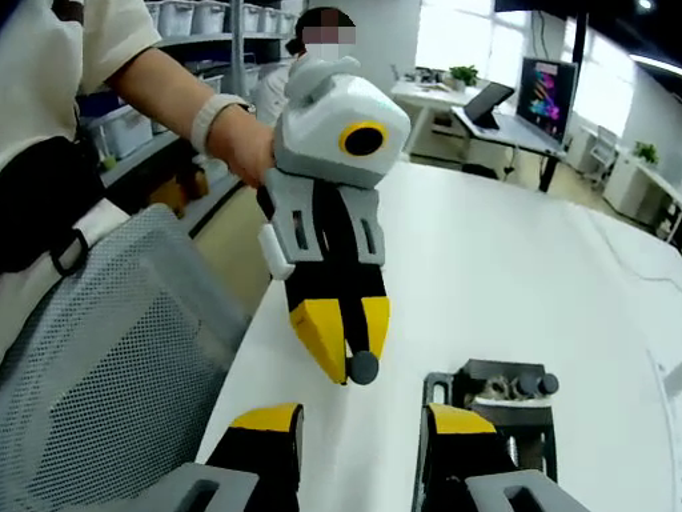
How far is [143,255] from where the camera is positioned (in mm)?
210

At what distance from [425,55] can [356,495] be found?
4342 mm

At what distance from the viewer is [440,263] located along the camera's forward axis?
1.186 ft

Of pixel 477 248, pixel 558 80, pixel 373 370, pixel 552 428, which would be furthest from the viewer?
pixel 558 80

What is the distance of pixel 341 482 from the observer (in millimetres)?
168

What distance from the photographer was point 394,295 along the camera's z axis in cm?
31.9

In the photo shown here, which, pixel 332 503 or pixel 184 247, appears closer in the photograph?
pixel 332 503

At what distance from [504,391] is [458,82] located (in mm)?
3224

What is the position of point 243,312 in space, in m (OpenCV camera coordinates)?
(-0.109, 0.061, 0.295)

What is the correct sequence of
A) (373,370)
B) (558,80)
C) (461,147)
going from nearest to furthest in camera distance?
(373,370) → (558,80) → (461,147)

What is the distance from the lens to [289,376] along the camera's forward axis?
0.794 feet

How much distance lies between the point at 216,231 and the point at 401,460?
170.0 centimetres

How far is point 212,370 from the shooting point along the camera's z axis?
0.850 feet

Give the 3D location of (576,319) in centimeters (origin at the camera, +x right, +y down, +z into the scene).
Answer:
(32.0, 8.2, 28.0)

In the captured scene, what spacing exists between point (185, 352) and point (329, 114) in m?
0.246

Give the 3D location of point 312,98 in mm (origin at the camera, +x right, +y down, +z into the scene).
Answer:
(-18, -93, 147)

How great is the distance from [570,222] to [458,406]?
1.746 ft

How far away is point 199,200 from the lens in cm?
165.1

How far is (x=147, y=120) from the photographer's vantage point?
1012 mm

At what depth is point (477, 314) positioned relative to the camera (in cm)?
29.5

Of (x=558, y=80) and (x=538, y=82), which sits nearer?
(x=558, y=80)

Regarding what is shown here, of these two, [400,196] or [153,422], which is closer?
[153,422]

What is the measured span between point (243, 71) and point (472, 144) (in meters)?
2.313
